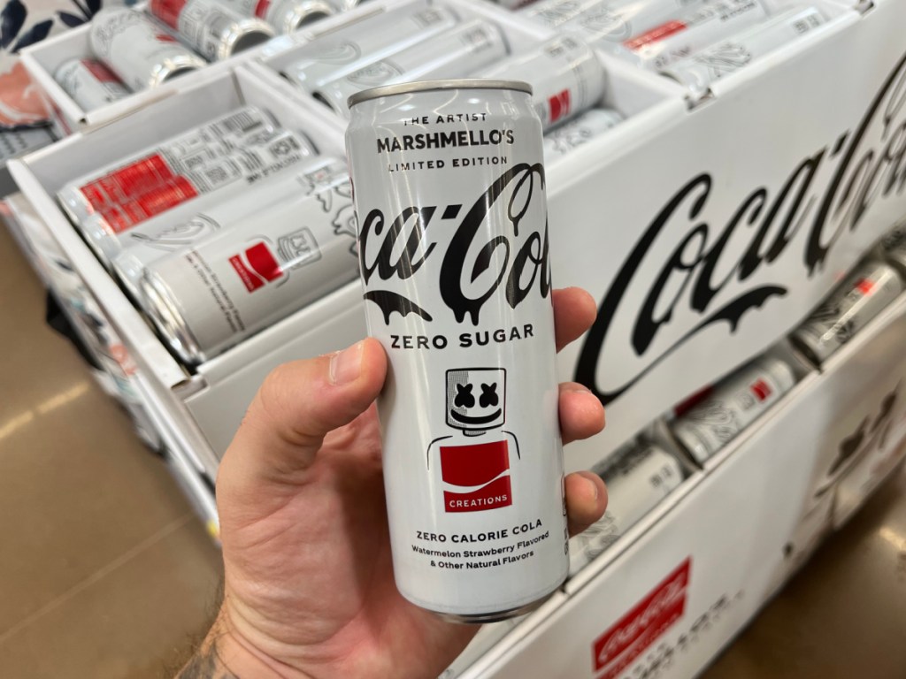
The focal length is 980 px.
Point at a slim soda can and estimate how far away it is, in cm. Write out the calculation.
Pixel: (464, 342)
Opposite edges: (441, 84), (487, 618)
Size in the image = √((487 − 441)² + (618 − 84)²) = 536 px
Actual size ≈ 15.6 cm
Distance = focal length × actual size ÷ size in the image = 980 × 15.6 ÷ 536 = 28.5 cm
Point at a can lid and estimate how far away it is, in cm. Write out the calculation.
Pixel: (439, 85)
Opposite edges: (348, 100), (527, 83)
Size in the image = √((527 − 348)² + (100 − 83)²) = 180 px
Actual size ≈ 5.1 cm
Distance = focal length × actual size ÷ size in the image = 980 × 5.1 ÷ 180 = 27.8 cm
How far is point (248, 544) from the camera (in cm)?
34.6
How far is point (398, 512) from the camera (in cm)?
30.0
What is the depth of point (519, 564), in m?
0.290
